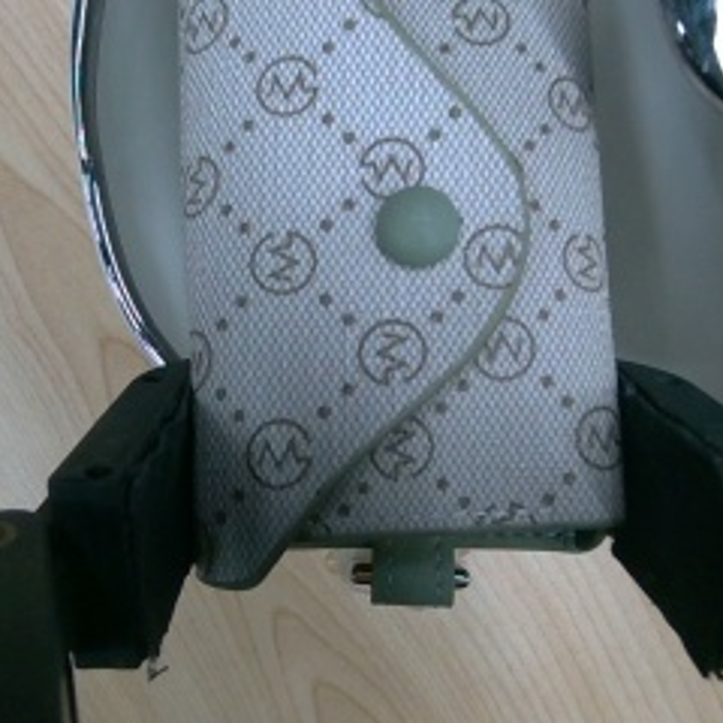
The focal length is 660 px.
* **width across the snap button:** 1.0 cm
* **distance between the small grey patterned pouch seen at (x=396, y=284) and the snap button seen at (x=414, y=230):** 0.7 cm
